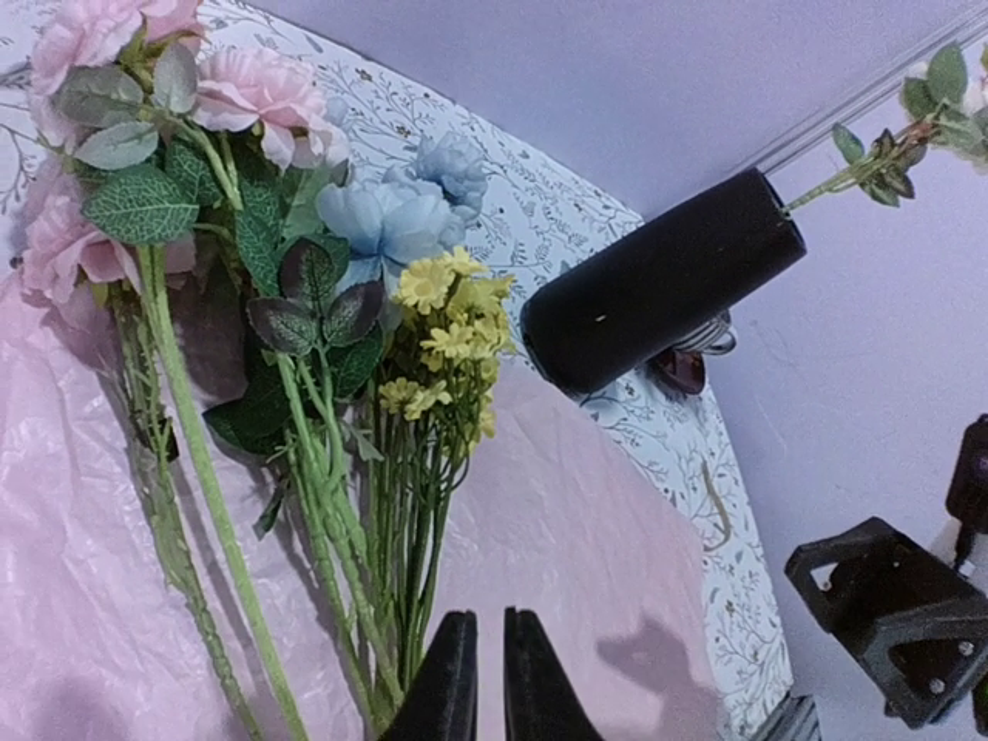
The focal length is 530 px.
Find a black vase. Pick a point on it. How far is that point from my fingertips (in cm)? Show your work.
Where the fingertips would meet: at (491, 630), depth ≈ 9.4 cm
Black vase: at (612, 312), depth ≈ 36.3 cm
Forward = object depth − fingertip depth = 36.3 − 9.4 = 26.9 cm
Right of the fingertips ≈ 8.6 cm
Down from the fingertips ≈ -8.8 cm
Total distance = √(forward² + right² + down²) = √(26.9² + 8.6² + (-8.8)²) = 29.6 cm
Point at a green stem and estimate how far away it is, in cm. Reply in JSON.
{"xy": [170, 351], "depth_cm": 17.0}
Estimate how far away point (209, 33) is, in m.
0.32
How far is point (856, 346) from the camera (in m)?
0.57
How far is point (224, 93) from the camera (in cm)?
15.6
